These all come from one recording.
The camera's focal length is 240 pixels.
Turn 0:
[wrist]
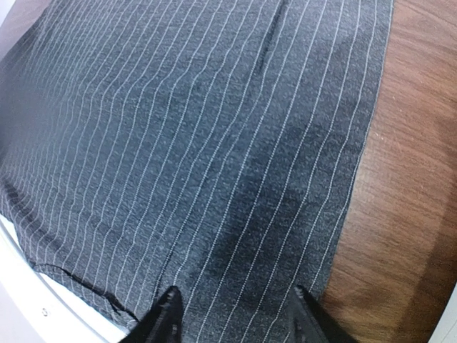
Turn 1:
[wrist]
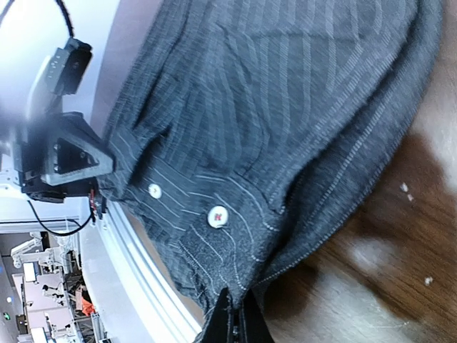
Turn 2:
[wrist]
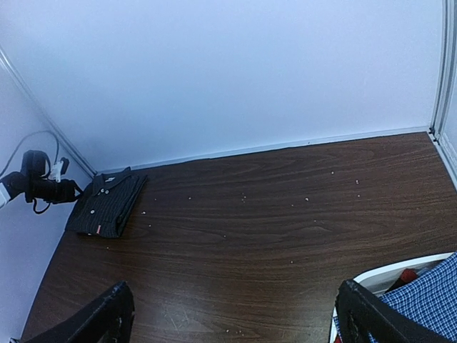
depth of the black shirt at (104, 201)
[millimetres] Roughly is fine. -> 648 millimeters.
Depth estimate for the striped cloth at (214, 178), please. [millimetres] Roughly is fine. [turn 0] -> 134 millimeters.
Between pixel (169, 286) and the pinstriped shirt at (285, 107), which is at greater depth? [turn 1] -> Pixel (169, 286).
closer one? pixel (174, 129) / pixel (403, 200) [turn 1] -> Pixel (403, 200).
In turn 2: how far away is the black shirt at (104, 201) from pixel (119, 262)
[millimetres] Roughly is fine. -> 213 millimeters.
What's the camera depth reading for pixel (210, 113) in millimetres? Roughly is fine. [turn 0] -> 142 millimeters.
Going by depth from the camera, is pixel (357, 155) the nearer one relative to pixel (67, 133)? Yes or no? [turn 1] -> Yes.
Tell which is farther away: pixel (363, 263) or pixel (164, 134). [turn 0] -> Pixel (164, 134).
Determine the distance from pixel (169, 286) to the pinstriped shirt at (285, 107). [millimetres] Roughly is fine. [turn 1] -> 212 millimeters.
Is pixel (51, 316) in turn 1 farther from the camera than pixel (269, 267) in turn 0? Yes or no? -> Yes.
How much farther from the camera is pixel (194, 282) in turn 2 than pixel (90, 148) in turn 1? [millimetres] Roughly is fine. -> 239 millimeters.
